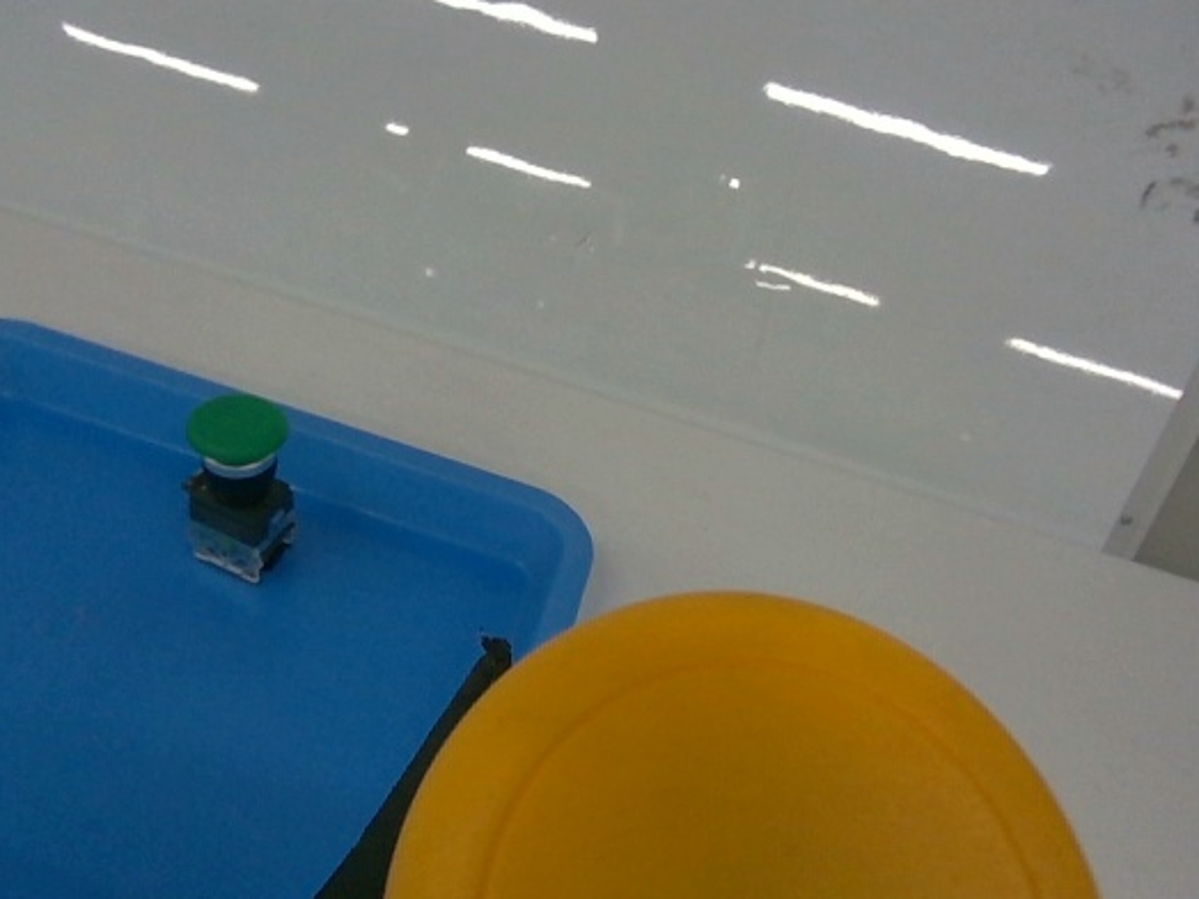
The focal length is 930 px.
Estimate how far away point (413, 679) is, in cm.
37.6
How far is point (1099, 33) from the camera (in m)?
0.47
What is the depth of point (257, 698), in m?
0.36
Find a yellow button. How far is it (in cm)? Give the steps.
Pixel: (750, 815)
Opposite edges: (416, 800), (1055, 800)
Span in pixels = 1055 − 416 = 639 px
True span ≈ 4.8 cm
Depth = focal length × true span / span in pixels = 930 × 4.8 / 639 = 7.0 cm
